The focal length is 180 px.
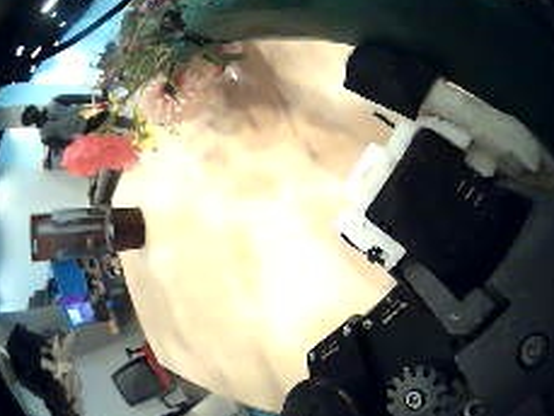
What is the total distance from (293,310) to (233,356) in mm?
190

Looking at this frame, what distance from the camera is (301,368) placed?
200 mm

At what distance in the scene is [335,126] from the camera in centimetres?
17.8

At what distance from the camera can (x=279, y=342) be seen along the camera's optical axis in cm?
21.7

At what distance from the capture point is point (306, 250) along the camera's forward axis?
0.646ft

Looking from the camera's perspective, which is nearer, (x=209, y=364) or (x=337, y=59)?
(x=337, y=59)

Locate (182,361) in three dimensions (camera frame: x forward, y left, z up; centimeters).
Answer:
(39.5, 29.0, -44.2)

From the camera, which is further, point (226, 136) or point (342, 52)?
point (226, 136)

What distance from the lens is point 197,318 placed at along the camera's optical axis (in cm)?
31.9

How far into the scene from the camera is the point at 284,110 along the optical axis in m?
0.209

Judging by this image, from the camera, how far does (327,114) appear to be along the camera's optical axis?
0.181 m

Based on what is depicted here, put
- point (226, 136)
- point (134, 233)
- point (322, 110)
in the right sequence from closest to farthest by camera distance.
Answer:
point (322, 110), point (226, 136), point (134, 233)

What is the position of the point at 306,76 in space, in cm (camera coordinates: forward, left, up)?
(19.3, -3.2, 16.3)

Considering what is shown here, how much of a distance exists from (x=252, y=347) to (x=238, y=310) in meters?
0.067

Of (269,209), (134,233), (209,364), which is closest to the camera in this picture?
(269,209)

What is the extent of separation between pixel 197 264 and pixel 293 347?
0.209m

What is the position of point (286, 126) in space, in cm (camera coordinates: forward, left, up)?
(20.8, -1.0, 9.7)

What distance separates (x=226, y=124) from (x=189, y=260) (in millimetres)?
242

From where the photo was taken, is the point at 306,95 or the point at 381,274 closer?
the point at 381,274

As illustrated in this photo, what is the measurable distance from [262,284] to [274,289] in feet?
0.062

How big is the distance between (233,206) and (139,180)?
0.401 meters

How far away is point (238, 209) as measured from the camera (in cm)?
24.7

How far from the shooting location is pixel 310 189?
7.61 inches
